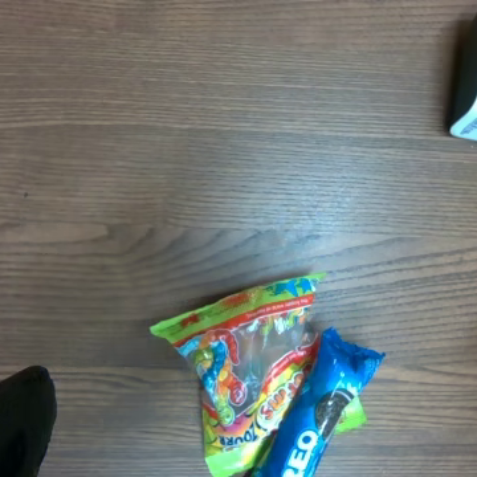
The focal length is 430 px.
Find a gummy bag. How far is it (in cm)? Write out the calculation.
Location: (244, 338)
Opposite edges: (233, 294), (281, 419)
Apparent size = √((281 - 233)² + (419 - 294)²) = 134 px
True size ≈ 10.9 cm
Distance from the camera = focal length × true size / apparent size = 430 × 10.9 / 134 = 35.0 cm
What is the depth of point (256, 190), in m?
0.390
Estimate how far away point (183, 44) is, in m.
0.387
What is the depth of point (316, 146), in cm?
39.7
